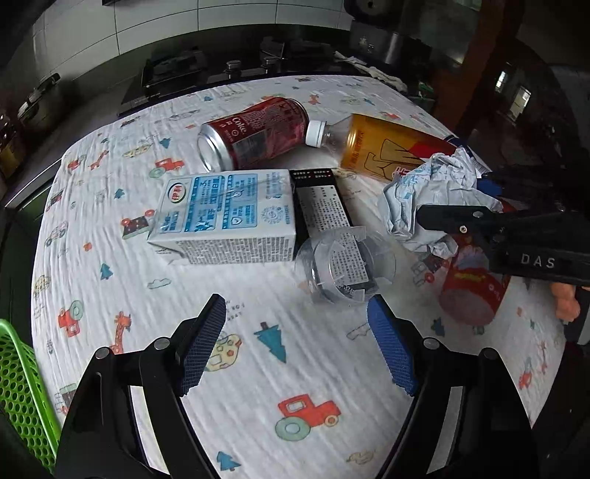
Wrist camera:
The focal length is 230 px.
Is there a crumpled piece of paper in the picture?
Yes, there is a crumpled whitish piece of paper on the right.

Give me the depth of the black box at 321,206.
19.1 cm.

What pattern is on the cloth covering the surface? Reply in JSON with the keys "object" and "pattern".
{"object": "cloth", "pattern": "small cartoon vehicles, trees and giraffes on white"}

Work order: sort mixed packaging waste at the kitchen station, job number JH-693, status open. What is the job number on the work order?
JH-693

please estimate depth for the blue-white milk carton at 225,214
15.1 cm.

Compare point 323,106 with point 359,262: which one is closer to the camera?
Point 359,262.

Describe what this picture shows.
Black gripper fingers reach over a white patterned cloth holding a soda can, a bottle, a carton, a clear plastic cup and crumpled paper, with a kitchen counter behind.

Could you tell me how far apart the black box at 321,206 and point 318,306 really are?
8.2 cm.

